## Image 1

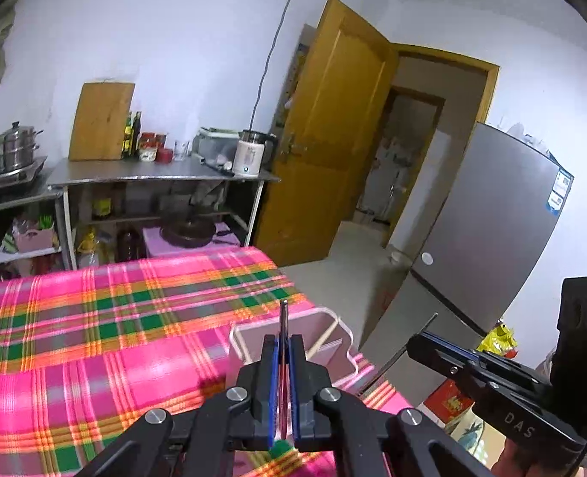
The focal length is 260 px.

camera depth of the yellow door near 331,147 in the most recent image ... 1.7 m.
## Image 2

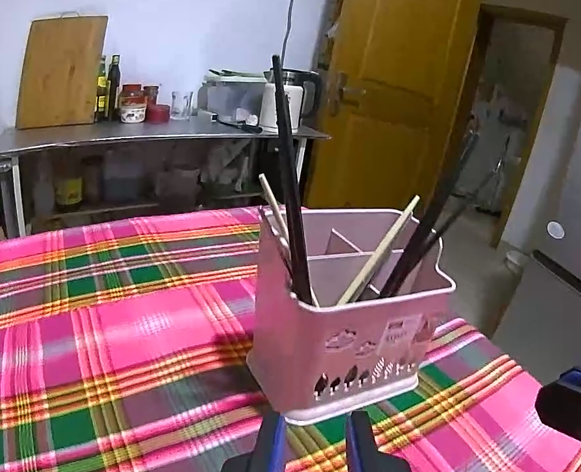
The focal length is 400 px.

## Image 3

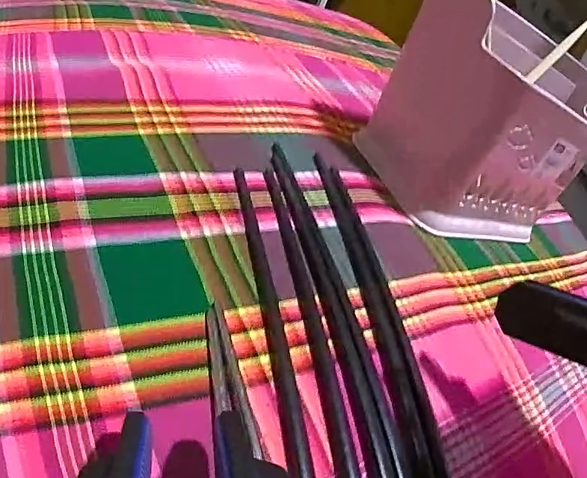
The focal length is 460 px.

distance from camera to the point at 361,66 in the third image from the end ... 1.5 m.
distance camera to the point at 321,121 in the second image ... 1.6 m.
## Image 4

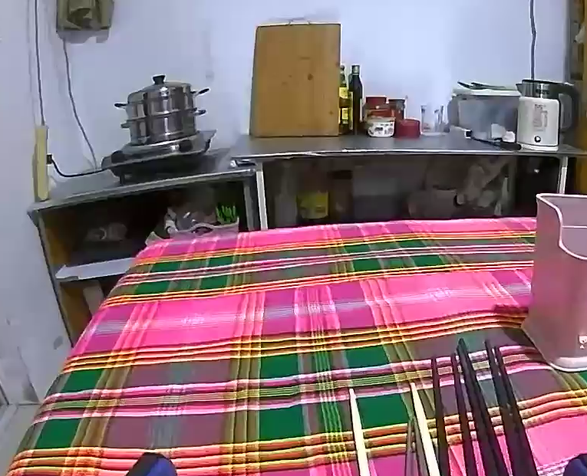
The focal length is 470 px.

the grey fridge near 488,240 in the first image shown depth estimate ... 0.8 m.
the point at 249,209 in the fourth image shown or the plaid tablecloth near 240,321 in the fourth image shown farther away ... The point at 249,209 in the fourth image shown.
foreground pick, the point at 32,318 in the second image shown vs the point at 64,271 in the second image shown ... The point at 32,318 in the second image shown.
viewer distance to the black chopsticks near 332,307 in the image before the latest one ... 0.2 m.
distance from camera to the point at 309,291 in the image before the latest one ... 0.2 m.
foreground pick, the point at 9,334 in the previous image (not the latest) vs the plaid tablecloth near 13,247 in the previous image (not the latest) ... The point at 9,334 in the previous image (not the latest).
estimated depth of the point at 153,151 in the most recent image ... 1.4 m.
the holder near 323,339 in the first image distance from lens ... 0.3 m.
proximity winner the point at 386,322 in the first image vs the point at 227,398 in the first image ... The point at 227,398 in the first image.
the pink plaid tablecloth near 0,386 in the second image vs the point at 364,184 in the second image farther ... The point at 364,184 in the second image.
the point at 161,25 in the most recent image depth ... 1.7 m.
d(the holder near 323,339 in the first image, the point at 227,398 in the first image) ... 0.2 m.
